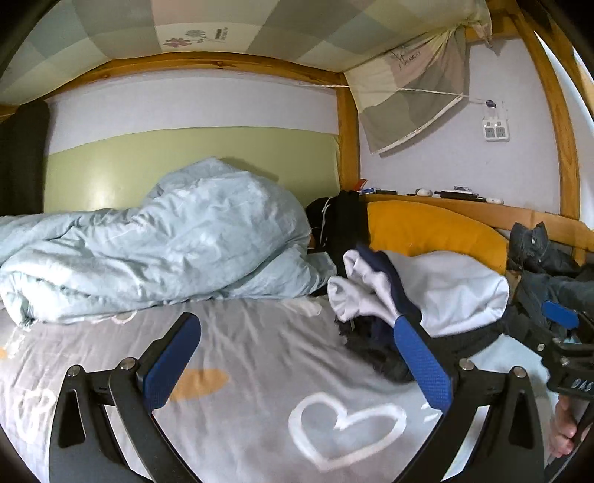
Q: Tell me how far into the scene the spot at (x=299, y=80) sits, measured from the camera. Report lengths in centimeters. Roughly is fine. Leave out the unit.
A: 91
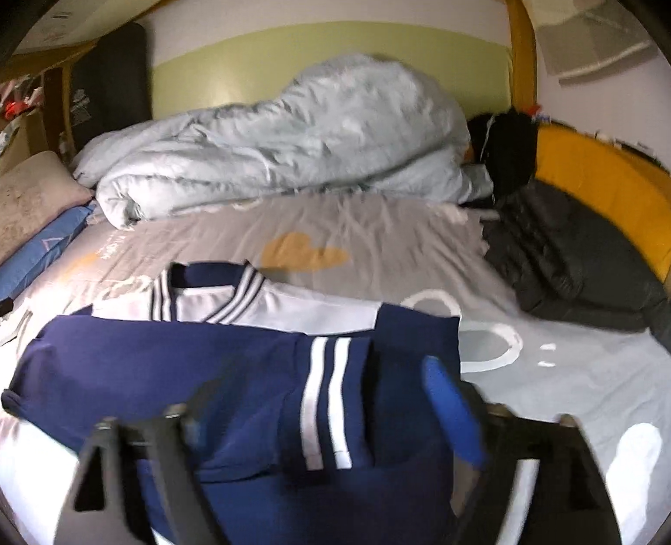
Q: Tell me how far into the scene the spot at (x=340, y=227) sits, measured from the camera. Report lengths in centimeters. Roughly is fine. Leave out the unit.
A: 47
